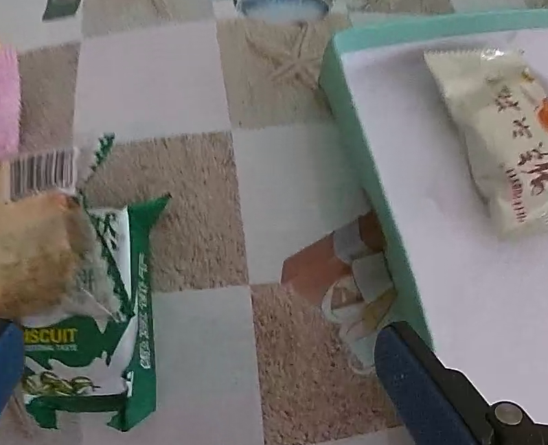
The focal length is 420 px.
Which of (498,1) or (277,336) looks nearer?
(277,336)

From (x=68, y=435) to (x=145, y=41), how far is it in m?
0.17

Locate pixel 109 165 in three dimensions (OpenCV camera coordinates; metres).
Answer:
(-0.064, -0.022, 0.156)

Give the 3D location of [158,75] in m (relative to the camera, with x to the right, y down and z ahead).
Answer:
(-0.048, -0.063, 0.168)

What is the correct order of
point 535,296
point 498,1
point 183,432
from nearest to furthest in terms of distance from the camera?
1. point 183,432
2. point 535,296
3. point 498,1

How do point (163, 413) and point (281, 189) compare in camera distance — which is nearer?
point (163, 413)

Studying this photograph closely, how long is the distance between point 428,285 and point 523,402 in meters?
0.07

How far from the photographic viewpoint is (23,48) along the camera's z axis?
0.17 m

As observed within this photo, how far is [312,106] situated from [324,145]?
0.061 ft

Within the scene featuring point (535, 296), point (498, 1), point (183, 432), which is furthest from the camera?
point (498, 1)

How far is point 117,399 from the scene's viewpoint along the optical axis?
113 millimetres

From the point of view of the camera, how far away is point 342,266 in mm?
154

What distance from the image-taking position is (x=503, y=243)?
15.9 centimetres

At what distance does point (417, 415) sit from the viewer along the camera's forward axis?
0.09 meters

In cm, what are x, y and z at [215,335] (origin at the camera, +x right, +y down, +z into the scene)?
(-1.9, 4.0, 14.3)

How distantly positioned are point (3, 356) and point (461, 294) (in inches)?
6.06

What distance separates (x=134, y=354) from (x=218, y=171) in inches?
2.96

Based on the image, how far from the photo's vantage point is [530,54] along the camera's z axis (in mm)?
189

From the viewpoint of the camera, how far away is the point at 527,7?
0.20 m

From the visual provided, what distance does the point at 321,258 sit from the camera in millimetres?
154

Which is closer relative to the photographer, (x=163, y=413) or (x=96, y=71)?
(x=163, y=413)

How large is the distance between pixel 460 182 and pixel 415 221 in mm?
29

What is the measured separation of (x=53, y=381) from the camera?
0.11m
